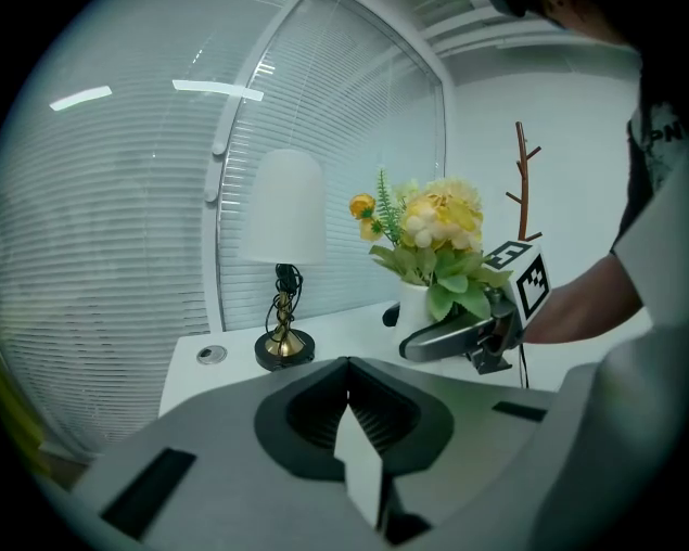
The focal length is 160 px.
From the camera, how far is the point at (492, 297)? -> Roughly 13.1 cm.
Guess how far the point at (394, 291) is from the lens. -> 73.3 cm.
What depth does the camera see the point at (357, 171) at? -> It's 47.0 cm away.
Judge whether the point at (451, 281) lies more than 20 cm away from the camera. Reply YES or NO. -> NO.
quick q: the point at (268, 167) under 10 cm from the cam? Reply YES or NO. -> NO.
